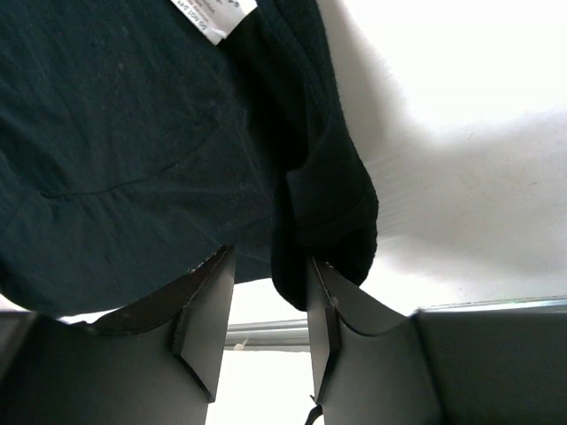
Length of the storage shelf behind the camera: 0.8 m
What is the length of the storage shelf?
0.8 m
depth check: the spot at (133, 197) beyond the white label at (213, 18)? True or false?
true
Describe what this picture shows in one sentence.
A black two-fingered gripper is at a fold of dark fabric, which lies on a white surface and has a white label near the top.
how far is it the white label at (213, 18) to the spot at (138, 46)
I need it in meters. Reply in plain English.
Taking depth into account, the white label at (213, 18) and the spot at (138, 46) are 0.046 meters apart.
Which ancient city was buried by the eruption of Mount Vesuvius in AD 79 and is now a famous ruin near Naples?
Pompeii
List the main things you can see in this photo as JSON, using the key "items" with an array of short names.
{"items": ["dark fabric", "white label", "black gripper fingers", "white surface"]}
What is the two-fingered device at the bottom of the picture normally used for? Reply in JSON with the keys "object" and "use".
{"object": "gripper", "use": "grasping and holding things"}
